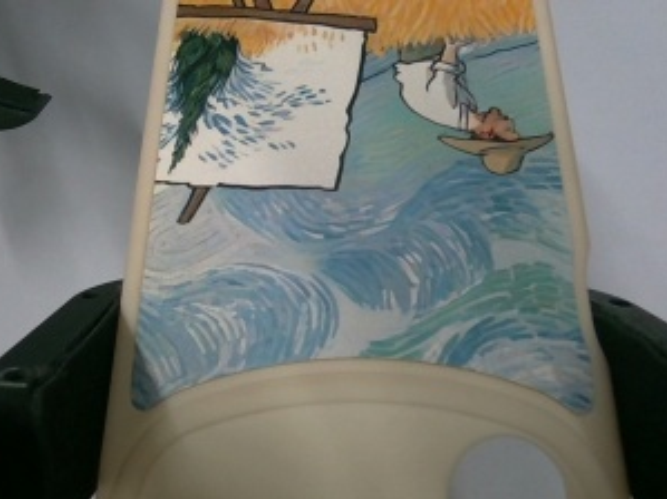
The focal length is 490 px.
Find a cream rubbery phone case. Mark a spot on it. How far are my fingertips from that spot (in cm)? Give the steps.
Where the fingertips would meet: pixel (334, 295), depth: about 11.2 cm
Cream rubbery phone case: pixel (358, 337), depth: about 6.9 cm
Forward = object depth - fingertip depth = 6.9 - 11.2 = -4.3 cm
Right of the fingertips: about 0.0 cm
Down from the fingertips: about 0.3 cm
Straight-line distance = sqrt(forward^2 + right^2 + down^2) = sqrt((-4.3)^2 + 0.0^2 + 0.3^2) = 4.3 cm
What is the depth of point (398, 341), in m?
0.068
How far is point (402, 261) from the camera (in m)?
0.070
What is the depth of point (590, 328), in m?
0.070
